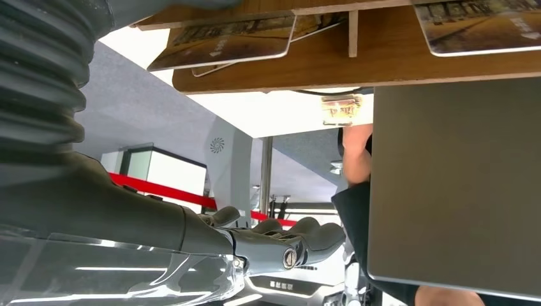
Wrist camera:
Operator: Which would the camera see as farther away: pixel (381, 262) or pixel (139, 36)?
Robot: Pixel (139, 36).
Operator: Depth comparison between pixel (364, 284) and pixel (151, 36): which is farther?
Robot: Pixel (364, 284).
Operator: Find the real distance, not the image one, between pixel (151, 36) and pixel (381, 262). (in millimeters)
Robot: 335 millimetres.
Operator: What's the distance between pixel (364, 284) and pixel (139, 36)? (in millimeters)
Robot: 1786 millimetres.
